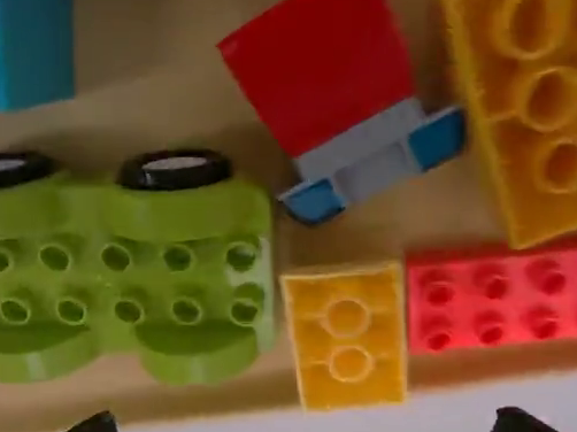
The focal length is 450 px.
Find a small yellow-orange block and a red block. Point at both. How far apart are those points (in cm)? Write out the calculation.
Small yellow-orange block: at (345, 338), depth: about 12.8 cm
Red block: at (517, 293), depth: about 13.2 cm
Difference in the image plane: about 5.3 cm
Depth difference = 13.2 - 12.8 = 0.4 cm
Distance = sqrt(difference in the image plane^2 + depth difference^2) = sqrt(5.3^2 + 0.4^2) = 5.3 cm
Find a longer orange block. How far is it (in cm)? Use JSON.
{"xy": [549, 101], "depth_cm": 9.9}
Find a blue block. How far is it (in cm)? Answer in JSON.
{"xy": [9, 51], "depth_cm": 9.1}
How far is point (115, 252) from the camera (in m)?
0.115
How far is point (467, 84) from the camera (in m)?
0.097
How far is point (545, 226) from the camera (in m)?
0.111
